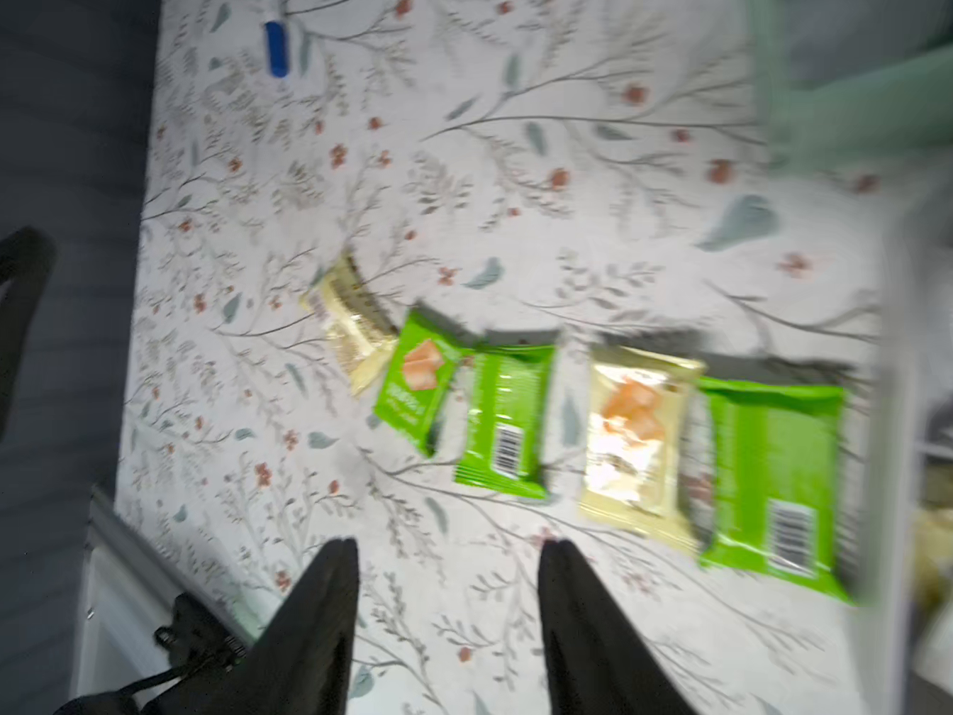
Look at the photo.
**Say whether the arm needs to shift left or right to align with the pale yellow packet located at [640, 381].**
Right

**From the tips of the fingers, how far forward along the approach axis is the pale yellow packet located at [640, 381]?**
11.8 cm

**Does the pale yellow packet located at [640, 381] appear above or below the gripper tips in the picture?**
Above

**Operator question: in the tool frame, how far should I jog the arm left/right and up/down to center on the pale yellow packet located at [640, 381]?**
Right: 8.6 cm; down: 4.5 cm

